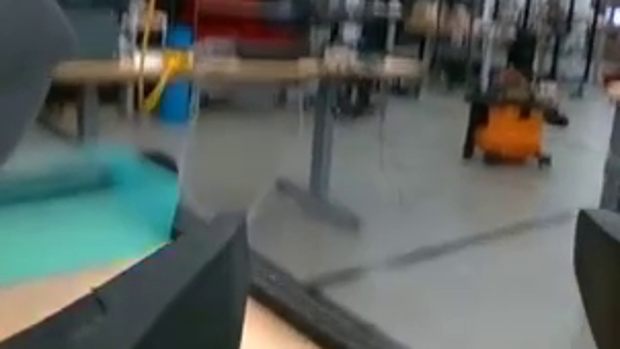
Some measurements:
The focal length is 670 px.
1. Please verify whether the lens is less than 6 meters from the surface at x=571, y=204.
(A) No
(B) Yes
(B) Yes
2. The surface at x=261, y=58 or the surface at x=155, y=241, which one's closer?
(A) the surface at x=261, y=58
(B) the surface at x=155, y=241
(B) the surface at x=155, y=241
3. Where along the depth axis is the surface at x=499, y=185, counting from the camera?
(A) 15.52 meters
(B) 4.00 meters
(C) 2.03 meters
(D) 7.88 meters
(B) 4.00 meters
4. How far is the surface at x=261, y=58 located from the surface at x=446, y=257?
(A) 0.71 meters
(B) 1.18 meters
(C) 0.43 meters
(B) 1.18 meters
